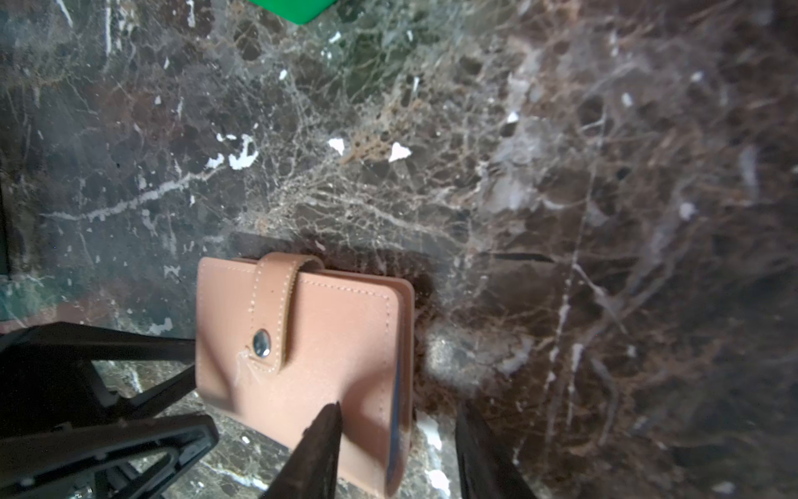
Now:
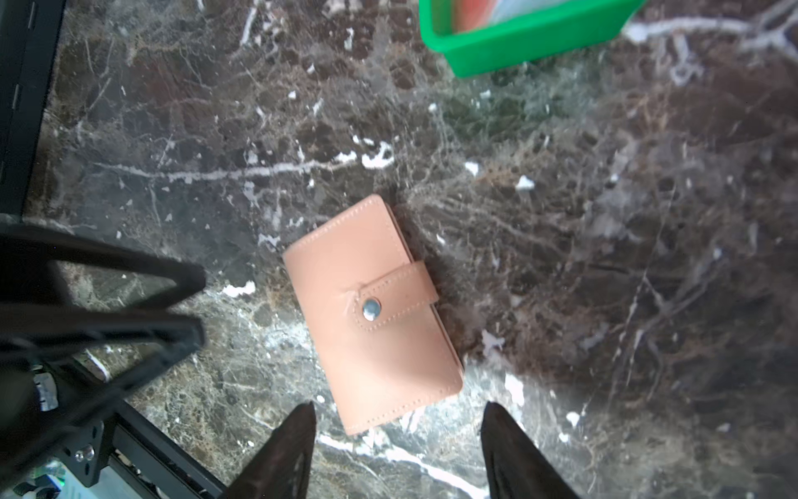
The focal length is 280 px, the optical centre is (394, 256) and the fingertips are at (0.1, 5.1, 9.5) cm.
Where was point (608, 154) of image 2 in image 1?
[499, 83]
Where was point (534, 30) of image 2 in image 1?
out of view
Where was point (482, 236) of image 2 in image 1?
[363, 235]
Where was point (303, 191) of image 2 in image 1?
[188, 210]
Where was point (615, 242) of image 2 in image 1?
[526, 216]
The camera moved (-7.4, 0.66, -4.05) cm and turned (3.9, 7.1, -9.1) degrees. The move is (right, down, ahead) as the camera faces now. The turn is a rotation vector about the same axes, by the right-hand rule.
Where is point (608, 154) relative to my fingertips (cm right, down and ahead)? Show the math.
In image 1: (499, 83)
Lens distortion: small
Without the rotation = (499, 83) rotated by (-3.9, -7.1, 9.1) degrees = (480, 129)
Disparity in x = 480 - 608 = -128 px
Pixels from centre = 480 - 394 = 86 px
Depth = (focal length · move right - pixels from centre · move ahead) / disparity = (280 · (-7.4) - 86 · (-4.05)) / (-128) = (-2072 - (-348.3)) / (-128) = -1723.7 / (-128) = 13.5 cm
Right of the camera ≈ 10.4 cm
Down from the camera ≈ -4.6 cm
From the fingertips = (right, down, depth) - fingertips = (10.4, -4.6, 13.5) - (0.1, 5.1, 9.5) = (10.3, -9.7, 4.0) cm
Would closing now pinch that exact spot? no
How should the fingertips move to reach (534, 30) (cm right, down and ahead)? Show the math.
In image 1: out of view, so can't triangulate
Depth ≈ 11.6 cm
Right of the camera ≈ 5.8 cm
Down from the camera ≈ -8.8 cm
From the fingertips = (right, down, depth) - fingertips = (5.8, -8.8, 11.6) - (0.1, 5.1, 9.5) = (5.7, -13.9, 2.1) cm
Would closing now pinch that exact spot? no
